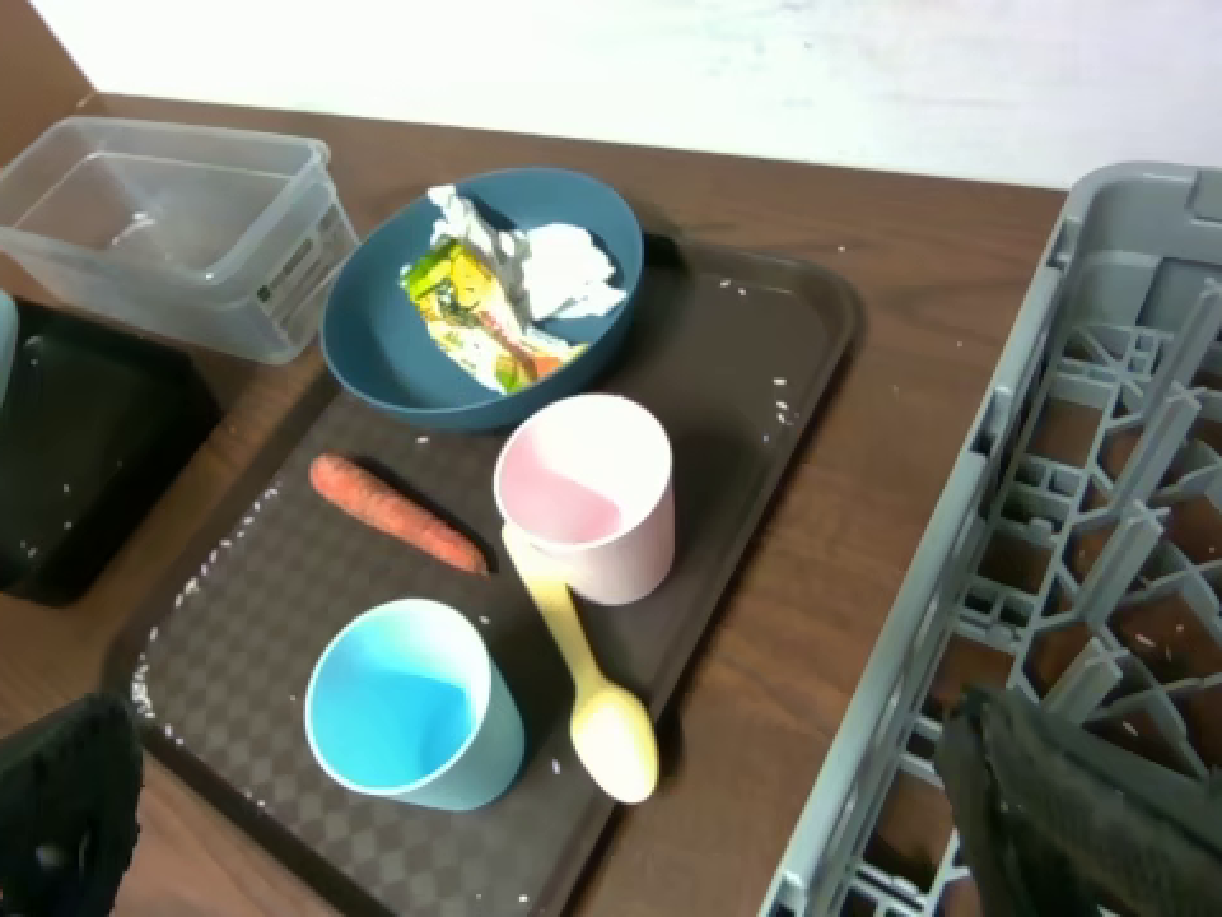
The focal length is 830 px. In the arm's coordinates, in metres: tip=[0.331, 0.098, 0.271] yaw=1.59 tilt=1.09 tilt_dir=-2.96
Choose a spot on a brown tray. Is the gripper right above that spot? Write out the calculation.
Brown tray: at (744, 329)
Spot straight below the gripper: below the picture
Offset right in the picture ~ 0.048 m
Offset up in the picture ~ 0.315 m
Picture right, in the arm's axes = (cos(yaw), sin(yaw)) = (cos(1.59), sin(1.59)) = (-0.019, 1.000)
Picture up, in the arm's axes = (-sin(yaw), cos(yaw)) = (-1.000, -0.019)
Move = offset right * picture right + offset up * picture up = 0.048 * (-0.019, 1.000) + 0.315 * (-1.000, -0.019) = (-0.316, 0.042) m
Goal = tip + move = (0.331, 0.098) + (-0.316, 0.042) = (0.015, 0.140) m
Distance to move = sqrt((-0.316)**2 + 0.042**2) = 0.319 m
Lined up (within 0.02 m)? 0.319 >= 0.02, so no
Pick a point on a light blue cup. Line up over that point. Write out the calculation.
Light blue cup: at (416, 737)
Spot straight below the gripper: below the picture
Offset right in the picture ~ -0.124 m
Offset up in the picture ~ 0.088 m
Picture right, in the arm's axes = (cos(yaw), sin(yaw)) = (cos(1.59), sin(1.59)) = (-0.019, 1.000)
Picture up, in the arm's axes = (-sin(yaw), cos(yaw)) = (-1.000, -0.019)
Move = offset right * picture right + offset up * picture up = -0.124 * (-0.019, 1.000) + 0.088 * (-1.000, -0.019) = (-0.086, -0.126) m
Goal = tip + move = (0.331, 0.098) + (-0.086, -0.126) = (0.245, -0.028) m
Distance to move = sqrt((-0.086)**2 + (-0.126)**2) = 0.153 m
Lined up before moving (within 0.02 m)? 0.153 >= 0.02, so no
